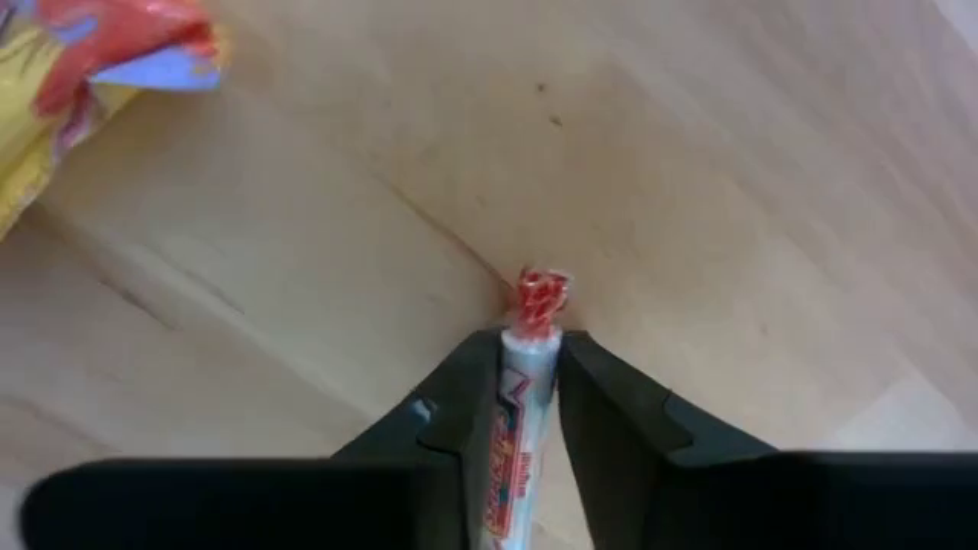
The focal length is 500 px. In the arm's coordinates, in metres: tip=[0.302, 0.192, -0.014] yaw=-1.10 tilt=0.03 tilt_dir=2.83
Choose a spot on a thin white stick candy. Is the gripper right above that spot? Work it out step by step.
Thin white stick candy: at (514, 411)
Going straight down, the gripper lands at: (532, 357)
Offset right in the picture ~ -0.004 m
Offset up in the picture ~ 0.000 m
Picture right, in the arm's axes = (cos(yaw), sin(yaw)) = (cos(-1.10), sin(-1.10)) = (0.454, -0.891)
Picture up, in the arm's axes = (-sin(yaw), cos(yaw)) = (0.891, 0.454)
Move = offset right * picture right + offset up * picture up = -0.004 * (0.454, -0.891) + 0.000 * (0.891, 0.454) = (-0.002, 0.004) m
Target = tip + move = (0.302, 0.192) + (-0.002, 0.004) = (0.300, 0.196) m
Distance to move = sqrt((-0.002)**2 + 0.004**2) = 0.004 m
Lined up (within 0.02 m)? 0.004 < 0.02, so yes
